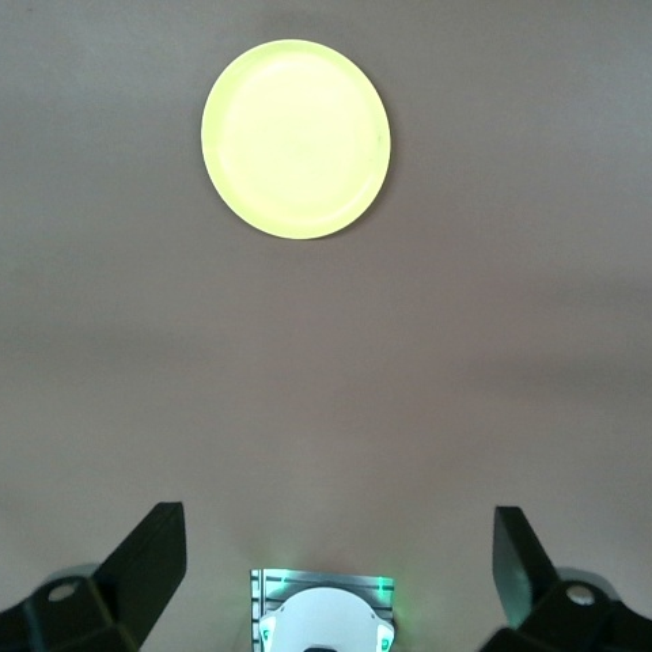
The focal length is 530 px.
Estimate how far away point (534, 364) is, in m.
0.60
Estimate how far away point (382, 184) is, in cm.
53.3
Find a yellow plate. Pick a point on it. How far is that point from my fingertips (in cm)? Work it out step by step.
Where the fingertips would meet: pixel (345, 519), depth ~ 16.4 cm
Yellow plate: pixel (296, 141), depth ~ 52.2 cm
Ahead = object depth - fingertip depth = 52.2 - 16.4 = 35.8 cm
Right of the fingertips ~ -7.2 cm
Down from the fingertips ~ -24.5 cm
Total distance = sqrt(ahead**2 + right**2 + down**2) = sqrt(35.8**2 + (-7.2)**2 + (-24.5)**2) = 44.0 cm
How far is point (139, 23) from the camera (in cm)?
49.3
